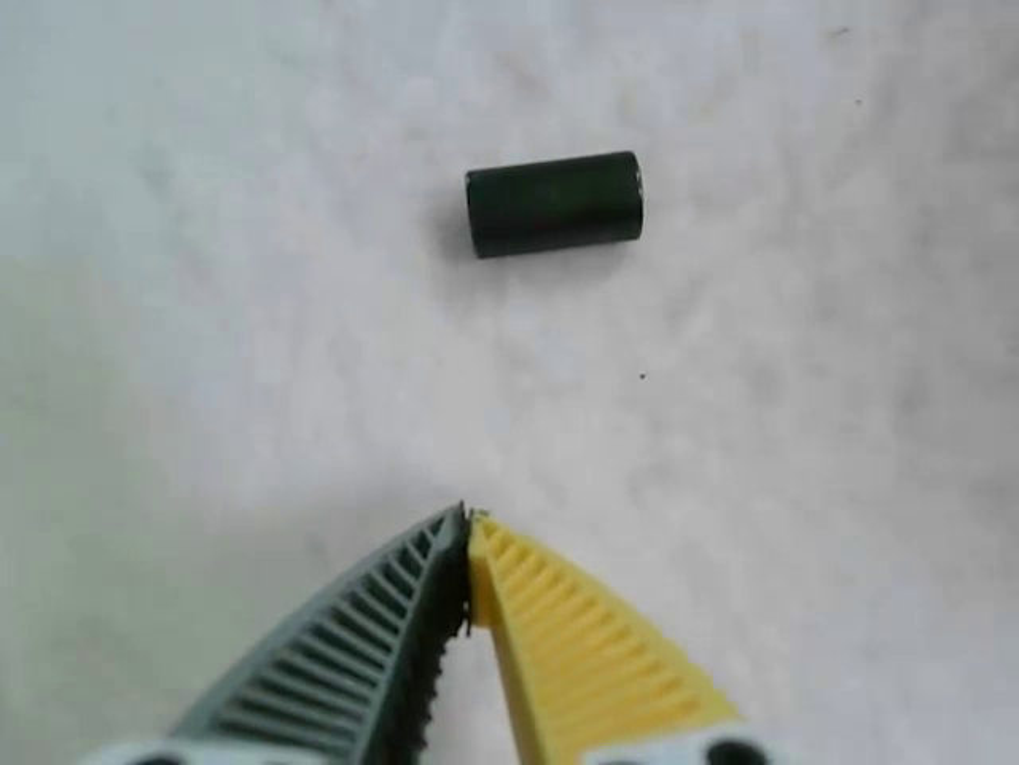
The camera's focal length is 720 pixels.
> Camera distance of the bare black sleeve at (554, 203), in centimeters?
It's about 14.1 centimeters away.
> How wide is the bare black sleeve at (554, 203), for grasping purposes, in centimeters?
About 1.7 centimeters, judging by the image.
